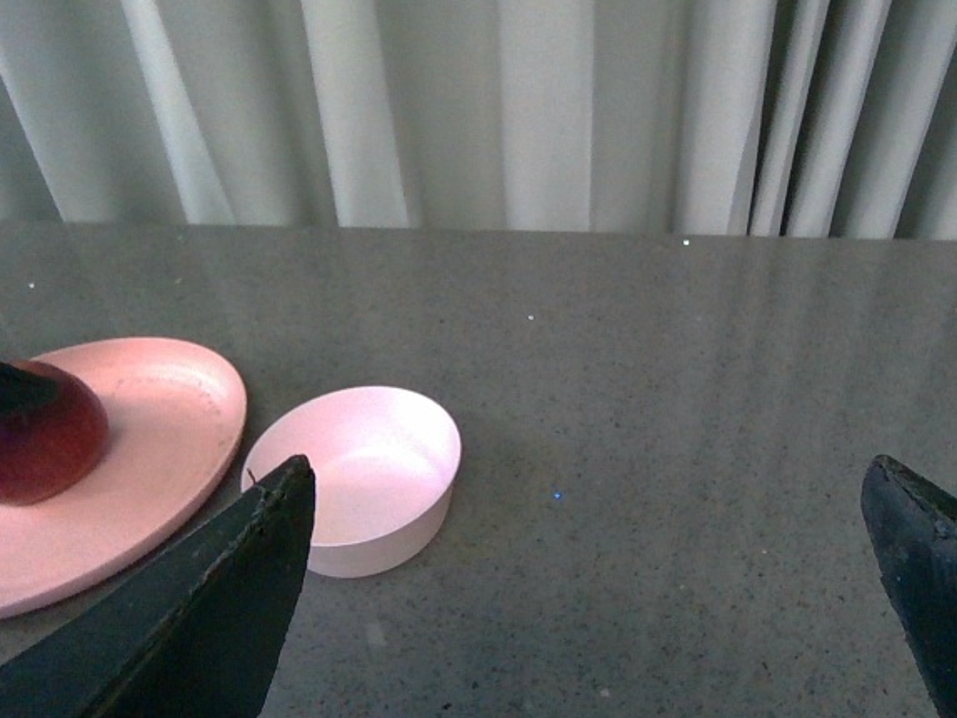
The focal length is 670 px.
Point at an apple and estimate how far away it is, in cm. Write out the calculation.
Position in the image: (54, 435)
Edge pixels: (54, 367), (54, 493)
Size in the image = 493 - 367 = 126 px
Physical size: about 7.7 cm
Distance from the camera = focal length * physical size / size in the image = 670 * 7.7 / 126 = 40.9 cm
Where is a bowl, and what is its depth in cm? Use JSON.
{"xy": [379, 443], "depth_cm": 43.3}
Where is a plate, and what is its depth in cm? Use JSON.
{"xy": [172, 397], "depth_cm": 48.3}
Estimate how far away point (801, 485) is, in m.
0.412
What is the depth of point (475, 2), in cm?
60.7
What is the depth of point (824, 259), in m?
0.669
